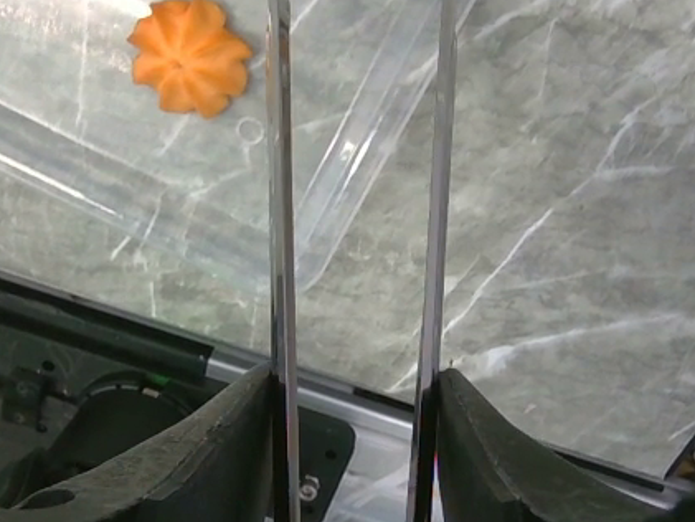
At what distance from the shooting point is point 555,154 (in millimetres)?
255

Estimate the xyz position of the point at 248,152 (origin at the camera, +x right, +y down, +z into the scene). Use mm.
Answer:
(-39, -43, 266)

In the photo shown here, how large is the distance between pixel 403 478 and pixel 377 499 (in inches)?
0.79

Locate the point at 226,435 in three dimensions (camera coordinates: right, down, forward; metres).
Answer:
(-0.019, 0.027, 0.101)

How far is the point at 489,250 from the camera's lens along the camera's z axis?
0.899 ft

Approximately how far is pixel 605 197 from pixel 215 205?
6.32 inches

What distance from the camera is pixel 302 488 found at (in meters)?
0.330

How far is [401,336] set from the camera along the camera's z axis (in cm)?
29.6

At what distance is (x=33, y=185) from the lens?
281 millimetres

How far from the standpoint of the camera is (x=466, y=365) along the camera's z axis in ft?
0.983

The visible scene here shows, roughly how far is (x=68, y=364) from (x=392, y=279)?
0.159m

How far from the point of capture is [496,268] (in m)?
0.277

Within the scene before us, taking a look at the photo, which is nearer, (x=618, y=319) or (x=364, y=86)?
(x=364, y=86)

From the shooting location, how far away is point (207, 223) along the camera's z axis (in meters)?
0.281

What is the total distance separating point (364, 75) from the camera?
0.816 ft

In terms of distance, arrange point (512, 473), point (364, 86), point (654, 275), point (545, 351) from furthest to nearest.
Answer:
point (545, 351)
point (654, 275)
point (364, 86)
point (512, 473)

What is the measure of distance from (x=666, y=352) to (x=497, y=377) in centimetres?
7.7

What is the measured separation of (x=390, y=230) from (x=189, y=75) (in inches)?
3.88

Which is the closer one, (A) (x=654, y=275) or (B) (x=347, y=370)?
(A) (x=654, y=275)

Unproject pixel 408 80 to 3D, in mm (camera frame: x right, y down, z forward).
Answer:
(23, -68, 248)

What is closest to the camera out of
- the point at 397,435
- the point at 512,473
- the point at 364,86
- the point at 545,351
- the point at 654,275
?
the point at 512,473

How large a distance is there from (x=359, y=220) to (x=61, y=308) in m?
0.147

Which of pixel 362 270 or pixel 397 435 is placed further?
pixel 397 435
